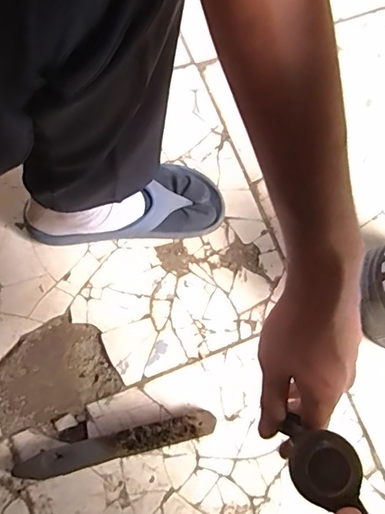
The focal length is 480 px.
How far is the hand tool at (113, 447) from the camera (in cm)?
56.5
